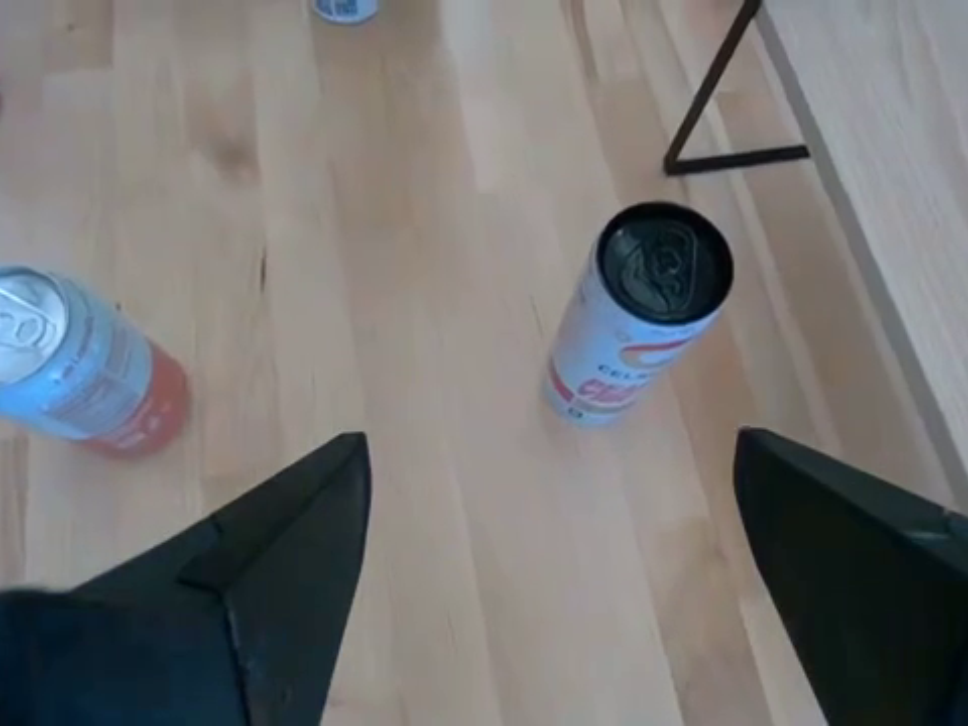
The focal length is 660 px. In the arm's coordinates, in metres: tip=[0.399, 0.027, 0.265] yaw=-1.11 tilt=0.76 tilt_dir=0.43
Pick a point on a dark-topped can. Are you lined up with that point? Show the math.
Dark-topped can: at (644, 311)
Spot straight below the gripper: (494, 589)
Gap right in the image ≈ 0.052 m
Gap up in the image ≈ 0.090 m
Image right, in the arm's axes = (cos(yaw), sin(yaw)) = (cos(-1.11), sin(-1.11)) = (0.445, -0.896)
Image up, in the arm's axes = (-sin(yaw), cos(yaw)) = (0.896, 0.445)
Move = gap right * image right + gap up * image up = 0.052 * (0.445, -0.896) + 0.090 * (0.896, 0.445) = (0.104, -0.007) m
Goal = tip + move = (0.399, 0.027) + (0.104, -0.007) = (0.503, 0.020) m
Length of the move = sqrt(0.104^2 + (-0.007)^2) = 0.104 m
Lined up (within 0.02 m)? 0.104 >= 0.02, so no
